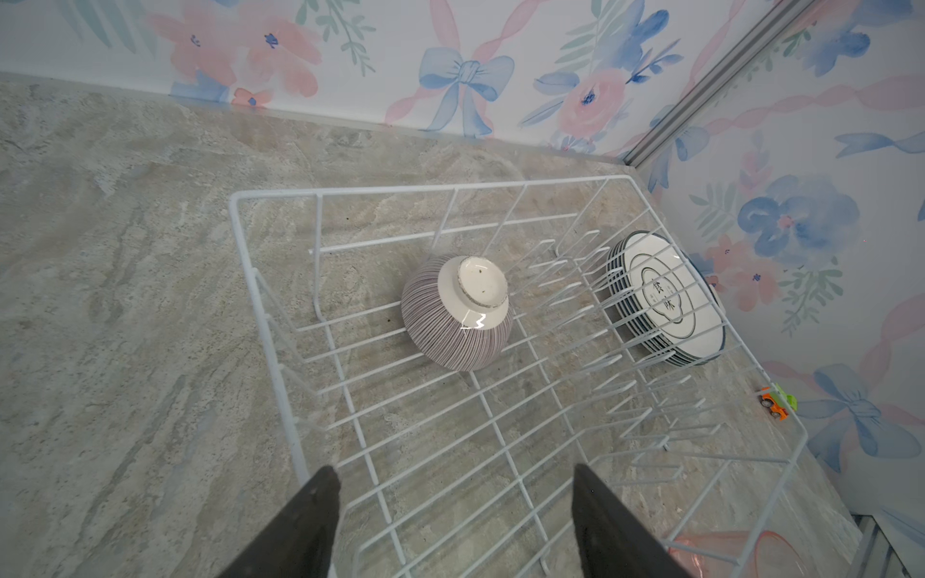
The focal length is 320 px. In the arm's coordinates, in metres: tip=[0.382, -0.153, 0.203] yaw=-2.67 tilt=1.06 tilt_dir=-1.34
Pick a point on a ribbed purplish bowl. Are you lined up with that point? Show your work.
Ribbed purplish bowl: pixel (458, 311)
Where the gripper would land, going straight down: (352, 500)
Gap right in the image: about 0.056 m
Gap up in the image: about 0.124 m
Image right, in the arm's axes = (cos(yaw), sin(yaw)) = (cos(-2.67), sin(-2.67)) = (-0.891, -0.454)
Image up, in the arm's axes = (-sin(yaw), cos(yaw)) = (0.454, -0.891)
Move = gap right * image right + gap up * image up = 0.056 * (-0.891, -0.454) + 0.124 * (0.454, -0.891) = (0.006, -0.136) m
Target = tip + move = (0.382, -0.153) + (0.006, -0.136) = (0.388, -0.289) m
Distance to move = sqrt(0.006^2 + (-0.136)^2) = 0.136 m
Lined up (within 0.02 m)? 0.136 >= 0.02, so no
